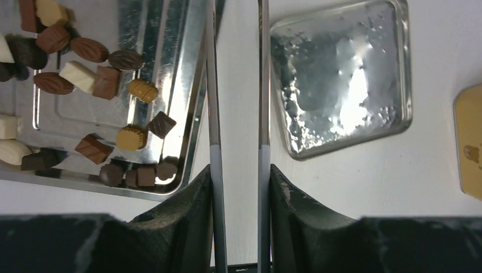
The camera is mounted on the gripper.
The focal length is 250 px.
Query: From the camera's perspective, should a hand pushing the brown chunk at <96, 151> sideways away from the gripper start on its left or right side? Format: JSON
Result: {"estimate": "right"}
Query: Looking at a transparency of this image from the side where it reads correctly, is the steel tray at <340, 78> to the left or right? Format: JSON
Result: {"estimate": "right"}
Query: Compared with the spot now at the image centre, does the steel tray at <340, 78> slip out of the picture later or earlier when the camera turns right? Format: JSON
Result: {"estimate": "later"}
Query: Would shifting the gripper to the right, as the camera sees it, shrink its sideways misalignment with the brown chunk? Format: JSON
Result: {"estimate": "no"}
